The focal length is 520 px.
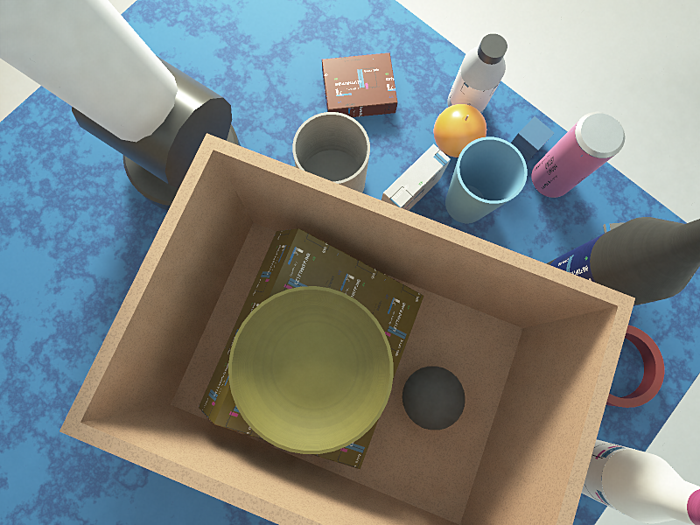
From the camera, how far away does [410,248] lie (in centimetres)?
49.1

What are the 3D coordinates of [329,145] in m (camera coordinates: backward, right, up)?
(-0.657, -0.026, 0.148)

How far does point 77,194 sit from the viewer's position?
65.3 centimetres

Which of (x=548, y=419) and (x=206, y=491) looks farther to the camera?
(x=548, y=419)

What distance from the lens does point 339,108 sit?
2.156 ft

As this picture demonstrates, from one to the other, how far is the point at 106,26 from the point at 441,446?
20.70 inches

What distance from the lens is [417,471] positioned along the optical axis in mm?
593

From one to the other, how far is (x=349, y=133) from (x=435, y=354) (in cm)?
28.3

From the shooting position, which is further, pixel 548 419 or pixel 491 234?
pixel 491 234

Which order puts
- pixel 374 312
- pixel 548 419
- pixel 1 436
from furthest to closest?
pixel 1 436 > pixel 374 312 > pixel 548 419

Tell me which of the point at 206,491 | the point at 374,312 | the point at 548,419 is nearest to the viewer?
the point at 206,491

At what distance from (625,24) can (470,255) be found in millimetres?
1751

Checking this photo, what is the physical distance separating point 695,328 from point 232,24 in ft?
2.355

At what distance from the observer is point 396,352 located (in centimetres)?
56.5

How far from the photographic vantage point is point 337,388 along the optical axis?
480 mm

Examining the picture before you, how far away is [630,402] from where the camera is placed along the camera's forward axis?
0.595 meters

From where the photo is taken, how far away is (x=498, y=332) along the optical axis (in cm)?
62.8

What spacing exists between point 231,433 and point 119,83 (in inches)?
14.76

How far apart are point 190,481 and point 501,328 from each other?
399 mm

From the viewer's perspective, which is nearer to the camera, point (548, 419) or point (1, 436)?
point (548, 419)

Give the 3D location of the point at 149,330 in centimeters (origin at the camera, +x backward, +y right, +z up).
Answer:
(-45.1, -17.5, -5.9)

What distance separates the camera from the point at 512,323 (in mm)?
627

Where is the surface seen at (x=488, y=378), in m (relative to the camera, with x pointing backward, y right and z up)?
(-0.617, 0.165, -0.138)
